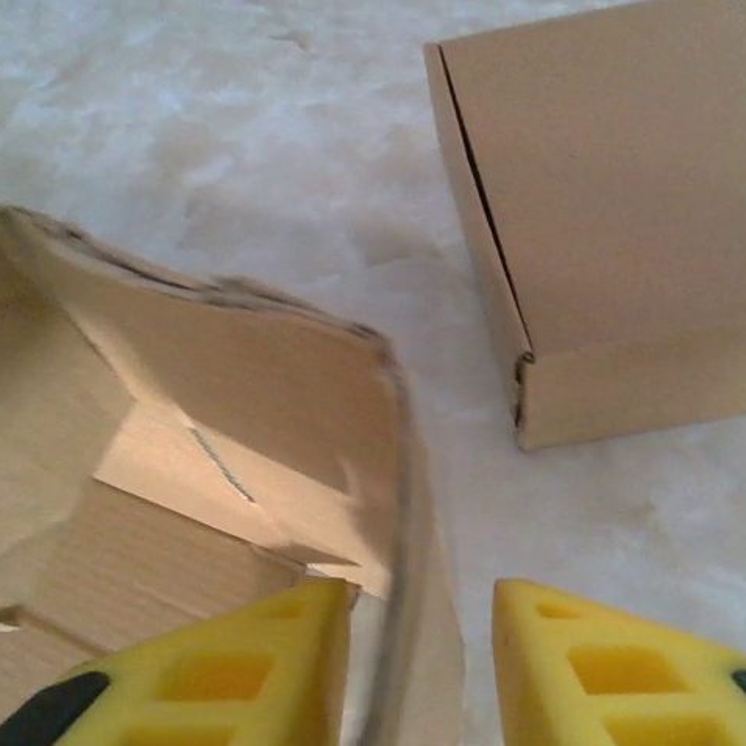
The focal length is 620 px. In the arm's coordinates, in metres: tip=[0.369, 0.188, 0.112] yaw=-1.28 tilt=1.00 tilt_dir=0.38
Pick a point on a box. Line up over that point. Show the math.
Box: at (684, 175)
Where the gripper would land: (465, 674)
Error right in the image ≈ 0.080 m
Error up in the image ≈ 0.140 m
Image right, in the arm's axes = (cos(yaw), sin(yaw)) = (cos(-1.28), sin(-1.28)) = (0.287, -0.958)
Image up, in the arm's axes = (-sin(yaw), cos(yaw)) = (0.958, 0.287)
Move = error right × image right + error up × image up = 0.080 × (0.287, -0.958) + 0.140 × (0.958, 0.287) = (0.157, -0.036) m
New position = tip + move = (0.369, 0.188) + (0.157, -0.036) = (0.526, 0.152) m
Distance to move = √(0.157² + (-0.036)²) = 0.161 m
Lined up to begin with (within 0.02 m)? 0.161 ≥ 0.02, so no
